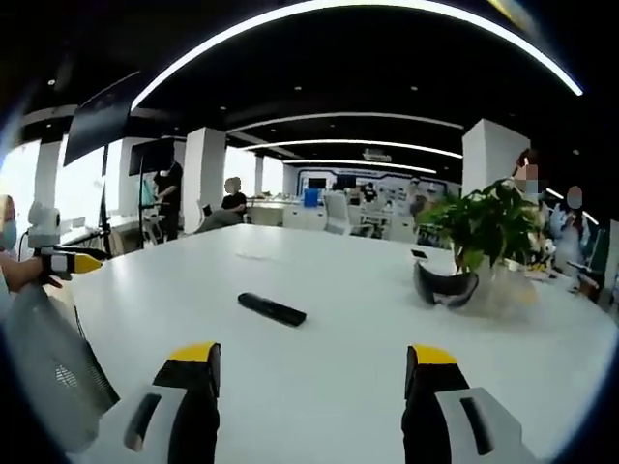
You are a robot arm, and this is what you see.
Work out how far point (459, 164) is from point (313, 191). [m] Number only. 3.917
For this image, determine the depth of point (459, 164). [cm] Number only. 383.4
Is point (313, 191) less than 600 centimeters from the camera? Yep
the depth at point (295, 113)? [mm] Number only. 3070
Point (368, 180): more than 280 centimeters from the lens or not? Yep
